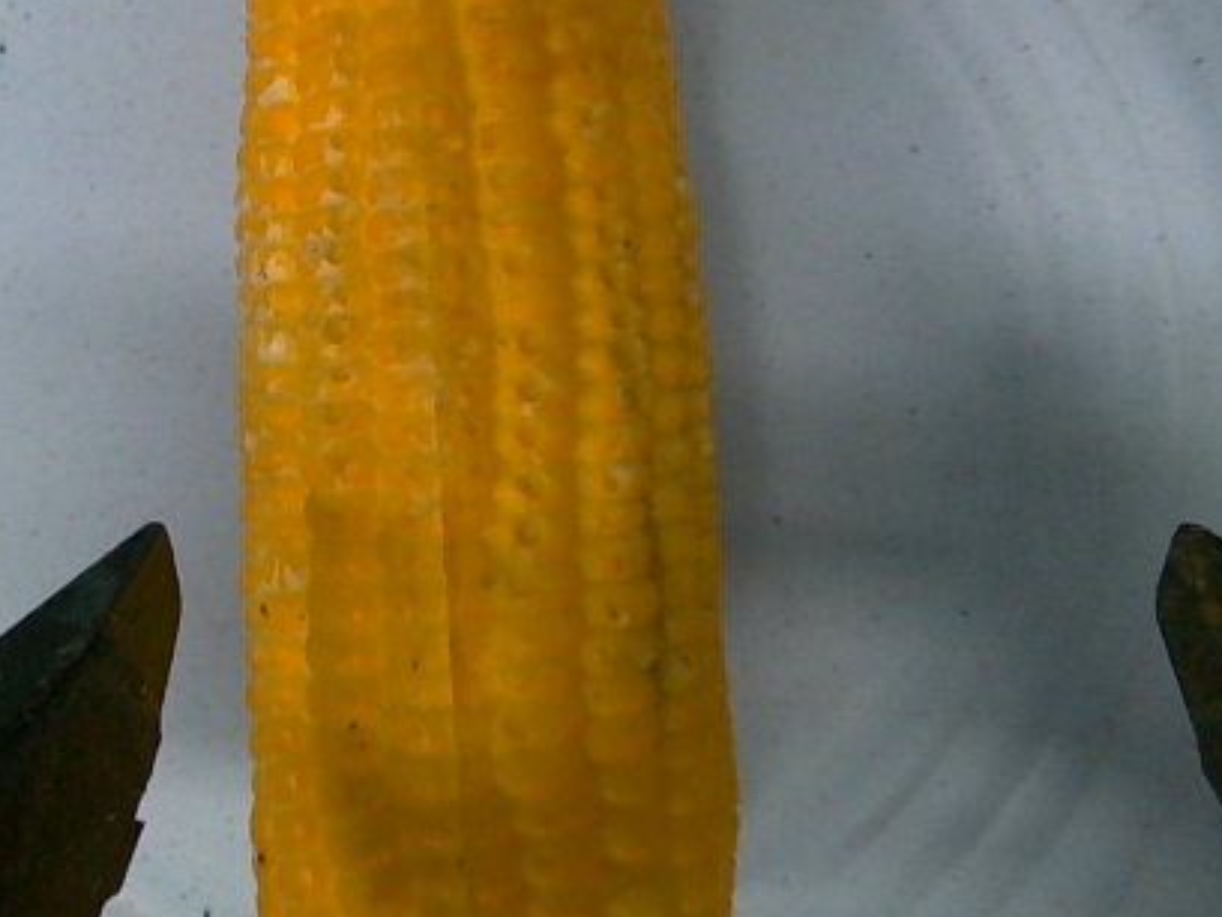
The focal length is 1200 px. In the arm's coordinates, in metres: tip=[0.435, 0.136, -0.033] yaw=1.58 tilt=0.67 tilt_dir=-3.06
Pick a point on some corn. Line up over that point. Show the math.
Corn: pixel (495, 780)
Spot straight below the gripper: (638, 548)
Offset right in the image ≈ -0.012 m
Offset up in the image ≈ -0.020 m
Image right, in the arm's axes = (cos(yaw), sin(yaw)) = (cos(1.58), sin(1.58)) = (-0.009, 1.000)
Image up, in the arm's axes = (-sin(yaw), cos(yaw)) = (-1.000, -0.009)
Move = offset right * image right + offset up * image up = -0.012 * (-0.009, 1.000) + (-0.020) * (-1.000, -0.009) = (0.020, -0.012) m
New position = tip + move = (0.435, 0.136) + (0.020, -0.012) = (0.455, 0.124) m
Length of the move = sqrt(0.020^2 + (-0.012)^2) = 0.023 m
Lined up already (within 0.02 m)? 0.023 >= 0.02, so no
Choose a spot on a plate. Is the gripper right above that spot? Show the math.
Plate: pixel (1061, 259)
Spot straight below the gripper: (638, 548)
Offset right in the image ≈ 0.053 m
Offset up in the image ≈ 0.034 m
Image right, in the arm's axes = (cos(yaw), sin(yaw)) = (cos(1.58), sin(1.58)) = (-0.009, 1.000)
Image up, in the arm's axes = (-sin(yaw), cos(yaw)) = (-1.000, -0.009)
Move = offset right * image right + offset up * image up = 0.053 * (-0.009, 1.000) + 0.034 * (-1.000, -0.009) = (-0.034, 0.053) m
New position = tip + move = (0.435, 0.136) + (-0.034, 0.053) = (0.401, 0.189) m
Length of the move = sqrt((-0.034)^2 + 0.053^2) = 0.063 m
Lined up (within 0.02 m)? 0.063 >= 0.02, so no
